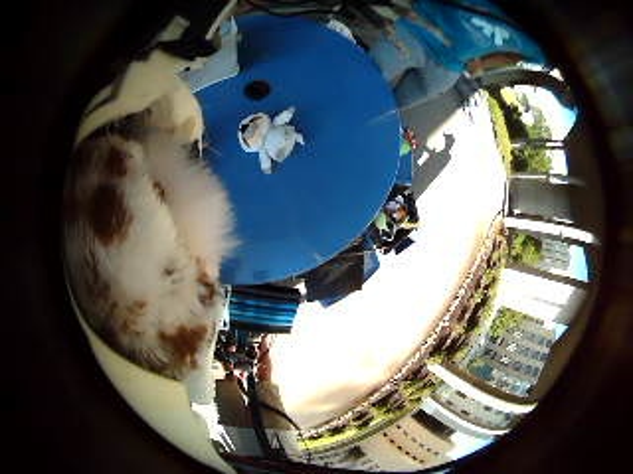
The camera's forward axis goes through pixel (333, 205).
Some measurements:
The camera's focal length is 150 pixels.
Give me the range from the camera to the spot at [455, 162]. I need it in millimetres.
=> 2292mm or so.
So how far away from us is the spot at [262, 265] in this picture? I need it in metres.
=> 0.367m, roughly.
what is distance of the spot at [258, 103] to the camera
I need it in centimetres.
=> 30.6cm.
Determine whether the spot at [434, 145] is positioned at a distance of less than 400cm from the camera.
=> Yes.
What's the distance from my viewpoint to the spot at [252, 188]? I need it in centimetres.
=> 33.8cm from the camera.
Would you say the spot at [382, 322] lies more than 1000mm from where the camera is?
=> Yes.
